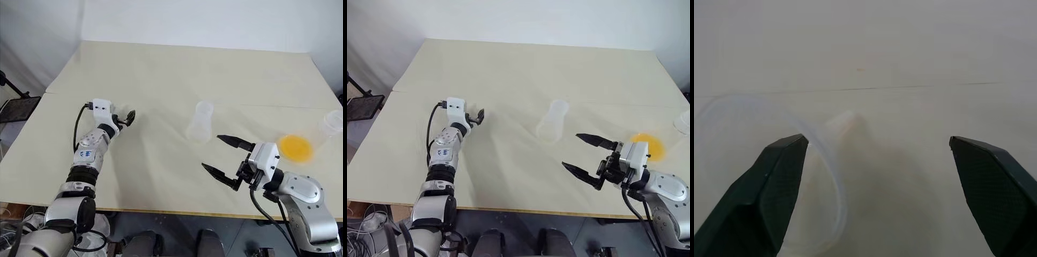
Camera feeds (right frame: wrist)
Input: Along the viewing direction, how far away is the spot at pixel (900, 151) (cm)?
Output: 13 cm.
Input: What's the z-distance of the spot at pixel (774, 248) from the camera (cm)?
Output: 6 cm.
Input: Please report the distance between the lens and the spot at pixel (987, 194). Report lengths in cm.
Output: 7 cm.
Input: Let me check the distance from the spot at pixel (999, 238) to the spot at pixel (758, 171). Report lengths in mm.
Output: 75 mm.
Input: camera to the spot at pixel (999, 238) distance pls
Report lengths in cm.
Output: 6 cm.
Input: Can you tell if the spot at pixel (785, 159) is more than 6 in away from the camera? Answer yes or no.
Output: No.
